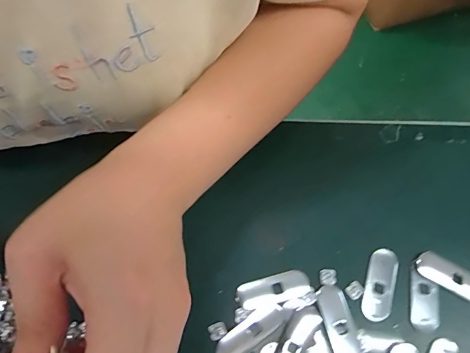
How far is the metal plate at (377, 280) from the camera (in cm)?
26.9
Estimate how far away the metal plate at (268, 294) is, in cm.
26.5
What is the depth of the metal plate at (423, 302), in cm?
26.9
